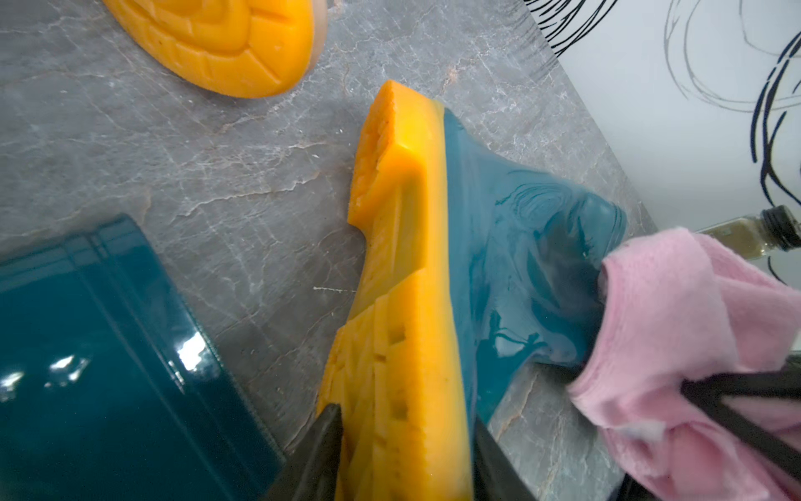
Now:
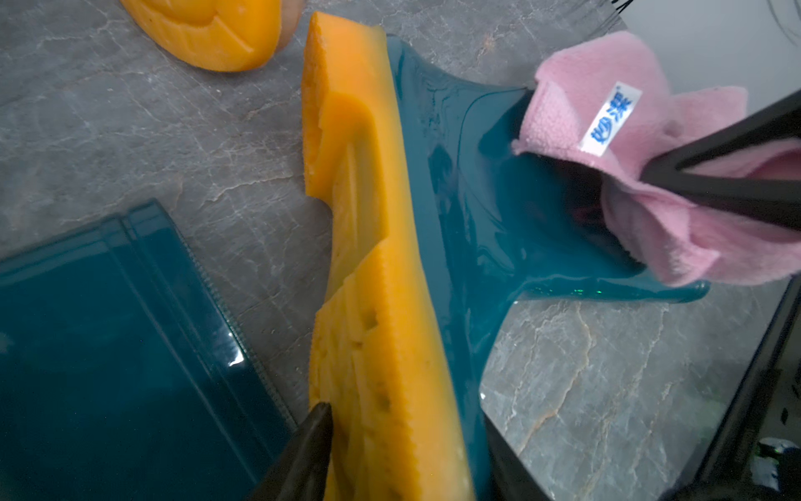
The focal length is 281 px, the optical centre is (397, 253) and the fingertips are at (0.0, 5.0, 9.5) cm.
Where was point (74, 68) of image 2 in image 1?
[19, 65]
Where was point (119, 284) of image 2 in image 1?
[90, 306]
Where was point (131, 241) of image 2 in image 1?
[101, 259]
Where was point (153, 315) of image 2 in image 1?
[129, 338]
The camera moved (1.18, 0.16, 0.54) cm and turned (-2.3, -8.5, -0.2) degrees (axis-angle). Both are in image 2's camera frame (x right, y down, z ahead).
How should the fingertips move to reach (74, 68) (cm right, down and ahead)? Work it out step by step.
Match in image 1: (19, 65)
Lens distortion: small
With the camera's turn undone = (19, 65) rotated by (2.3, 8.5, 0.2) degrees = (111, 79)
Disparity in x = 111 - 74 = 37 px
Pixels from centre = 111 - 397 = -286 px
Depth = (focal length × move right - pixels from centre × move ahead) / disparity = (281 × 1.18 - (-286) × 0.54) / 37 = (331.58 - (-154.44)) / 37 = 486.02 / 37 = 13.1 cm
Right of the camera ≈ -15.2 cm
Down from the camera ≈ -8.1 cm
Offset = (right, down, depth) - fingertips = (-15.2, -8.1, 13.1) - (0.0, 5.0, 9.5) = (-15.2, -13.1, 3.6) cm
Would closing now pinch that exact spot? no
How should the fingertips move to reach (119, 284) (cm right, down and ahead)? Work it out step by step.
Match in image 1: (90, 306)
Lens distortion: small
With the camera's turn undone = (90, 306) rotated by (2.3, 8.5, 0.2) degrees = (170, 287)
Disparity in x = 170 - 119 = 51 px
Pixels from centre = 170 - 397 = -227 px
Depth = (focal length × move right - pixels from centre × move ahead) / disparity = (281 × 1.18 - (-227) × 0.54) / 51 = (331.58 - (-122.58)) / 51 = 454.16 / 51 = 8.9 cm
Right of the camera = (x - centre x) × depth / focal length = (119 - 397) × 8.9 / 281 = -8.8 cm
Down from the camera = (y - centre y) × depth / focal length = (284 - 253) × 8.9 / 281 = 1.0 cm
Offset = (right, down, depth) - fingertips = (-8.8, 1.0, 8.9) - (0.0, 5.0, 9.5) = (-8.8, -4.0, -0.6) cm
Would closing now pinch that exact spot? no
